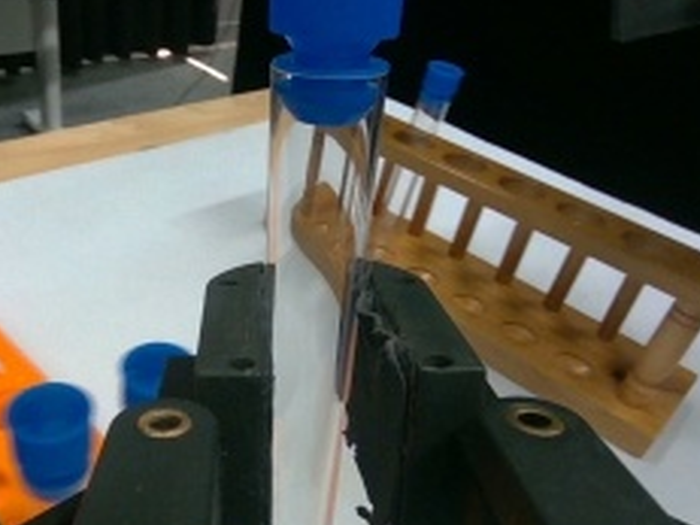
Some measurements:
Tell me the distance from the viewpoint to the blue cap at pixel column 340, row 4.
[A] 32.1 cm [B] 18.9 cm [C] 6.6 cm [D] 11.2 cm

C

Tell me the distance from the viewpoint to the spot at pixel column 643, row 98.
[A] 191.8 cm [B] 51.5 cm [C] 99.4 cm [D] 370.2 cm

C

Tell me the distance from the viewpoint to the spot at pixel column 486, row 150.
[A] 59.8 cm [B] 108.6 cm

A

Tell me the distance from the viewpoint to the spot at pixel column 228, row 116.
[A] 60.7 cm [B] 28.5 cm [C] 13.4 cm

A

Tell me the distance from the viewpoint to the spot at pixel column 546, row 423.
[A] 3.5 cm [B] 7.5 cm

B

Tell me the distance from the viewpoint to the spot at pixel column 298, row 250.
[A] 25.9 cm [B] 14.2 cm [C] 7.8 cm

C

